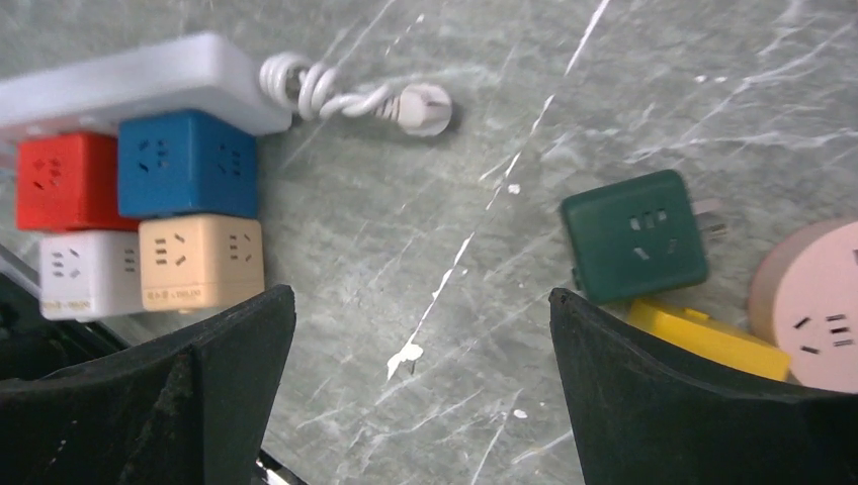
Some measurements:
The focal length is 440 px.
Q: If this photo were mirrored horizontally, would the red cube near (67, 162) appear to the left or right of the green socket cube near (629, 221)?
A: right
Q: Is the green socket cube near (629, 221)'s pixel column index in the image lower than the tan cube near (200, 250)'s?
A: no
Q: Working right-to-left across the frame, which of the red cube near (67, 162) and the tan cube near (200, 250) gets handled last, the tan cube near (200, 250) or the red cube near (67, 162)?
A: the red cube
